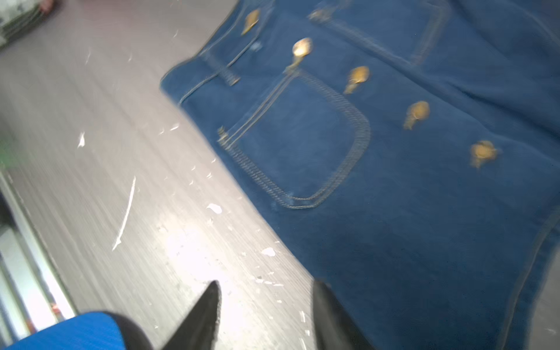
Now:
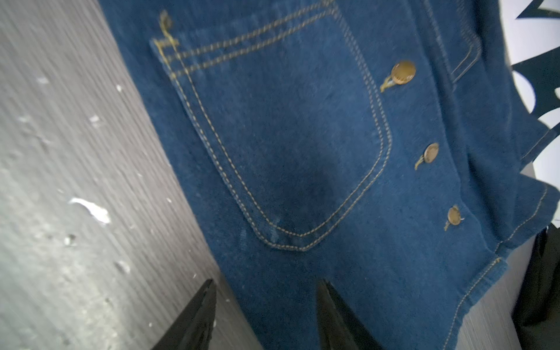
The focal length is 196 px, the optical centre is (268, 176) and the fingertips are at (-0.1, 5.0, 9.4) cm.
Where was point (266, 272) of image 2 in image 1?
[292, 222]
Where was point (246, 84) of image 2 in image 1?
[258, 135]
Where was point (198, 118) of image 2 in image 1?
[242, 159]
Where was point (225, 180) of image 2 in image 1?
[258, 181]
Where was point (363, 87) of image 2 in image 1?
[329, 100]
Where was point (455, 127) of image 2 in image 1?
[430, 84]
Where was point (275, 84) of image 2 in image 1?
[273, 127]
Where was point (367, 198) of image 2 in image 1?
[361, 165]
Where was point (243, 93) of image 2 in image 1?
[258, 139]
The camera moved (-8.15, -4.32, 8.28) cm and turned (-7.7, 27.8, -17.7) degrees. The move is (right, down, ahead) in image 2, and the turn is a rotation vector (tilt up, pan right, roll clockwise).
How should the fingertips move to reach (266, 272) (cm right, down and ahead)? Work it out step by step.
Match in image 1: (292, 222)
Lens distortion: small
Corrected for the turn = (292, 222) rotated by (7.7, -27.8, 17.7) degrees = (183, 187)
Disparity in y = 187 - 272 = -85 px
Pixels from centre = 187 - 176 = 11 px
Depth = (focal length × move down - pixels from centre × move ahead) / disparity = (196 × (-4.32) - 11 × 8.28) / (-85) = (-846.72 - 91.08) / (-85) = -937.8 / (-85) = 11.0 cm
Right of the camera ≈ -0.1 cm
Down from the camera ≈ 5.0 cm
Offset = (right, down, depth) - fingertips = (-0.1, 5.0, 11.0) - (-0.1, 5.0, 9.4) = (0.0, 0.0, 1.6) cm
Is that point where the fingertips would close? maybe
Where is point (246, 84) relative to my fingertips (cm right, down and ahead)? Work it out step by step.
Match in image 1: (258, 135)
Lens distortion: small
Corrected for the turn = (258, 135) rotated by (7.7, -27.8, 17.7) degrees = (172, 80)
Disparity in x = 172 - 246 = -74 px
Pixels from centre = 172 - 268 = -96 px
Depth = (focal length × move right - pixels from centre × move ahead) / disparity = (196 × (-8.15) - (-96) × 8.28) / (-74) = (-1597.4 - (-794.88)) / (-74) = -802.52 / (-74) = 10.8 cm
Right of the camera ≈ -1.3 cm
Down from the camera ≈ -4.8 cm
Offset = (right, down, depth) - fingertips = (-1.3, -4.8, 10.8) - (-0.1, 5.0, 9.4) = (-1.2, -9.8, 1.4) cm
Is that point where the fingertips would close? no
